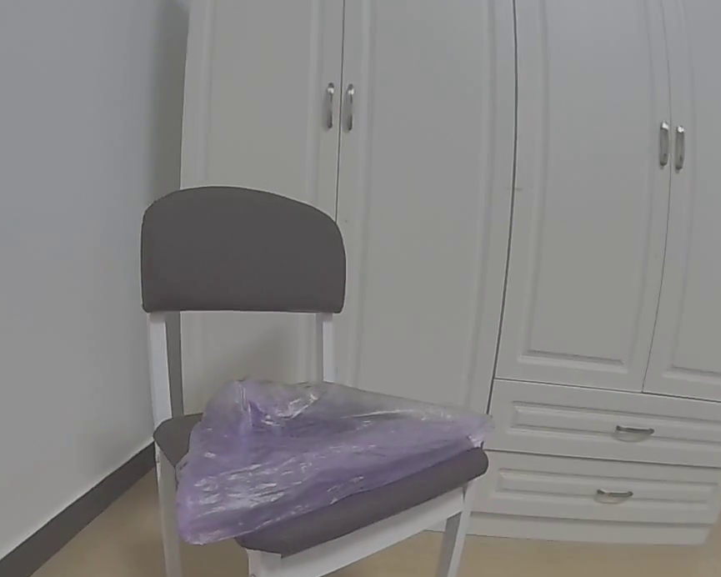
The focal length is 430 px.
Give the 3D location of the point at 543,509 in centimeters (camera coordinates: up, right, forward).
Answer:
(-56.1, 50.7, 101.8)

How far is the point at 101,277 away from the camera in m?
1.037

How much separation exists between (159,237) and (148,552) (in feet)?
2.493

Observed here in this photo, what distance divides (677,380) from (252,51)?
4.357 ft

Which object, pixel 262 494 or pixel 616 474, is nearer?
pixel 262 494

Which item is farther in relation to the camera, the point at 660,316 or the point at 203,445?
the point at 660,316

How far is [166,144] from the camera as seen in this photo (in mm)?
1379

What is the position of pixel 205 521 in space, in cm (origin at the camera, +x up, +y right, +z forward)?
(-18.9, -12.7, 30.5)

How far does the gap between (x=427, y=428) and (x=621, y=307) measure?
72.5 cm

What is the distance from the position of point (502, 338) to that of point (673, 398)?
19.64 inches

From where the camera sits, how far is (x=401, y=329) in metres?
1.027

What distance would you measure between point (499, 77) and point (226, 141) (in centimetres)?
65.6

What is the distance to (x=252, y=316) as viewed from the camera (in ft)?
3.446

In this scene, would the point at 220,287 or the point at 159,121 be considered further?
the point at 159,121

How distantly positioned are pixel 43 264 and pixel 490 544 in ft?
4.294

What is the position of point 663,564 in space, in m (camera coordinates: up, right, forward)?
(-0.687, 0.865, 0.902)

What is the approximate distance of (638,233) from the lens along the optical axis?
38.44 inches

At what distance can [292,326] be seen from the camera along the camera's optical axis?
1042 mm

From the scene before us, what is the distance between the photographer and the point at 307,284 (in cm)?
78.1

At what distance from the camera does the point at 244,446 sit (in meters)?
0.427

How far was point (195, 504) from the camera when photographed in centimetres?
31.4

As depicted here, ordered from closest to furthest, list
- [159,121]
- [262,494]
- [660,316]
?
[262,494] < [660,316] < [159,121]

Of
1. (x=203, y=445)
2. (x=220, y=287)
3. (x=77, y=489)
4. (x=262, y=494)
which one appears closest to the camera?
(x=262, y=494)
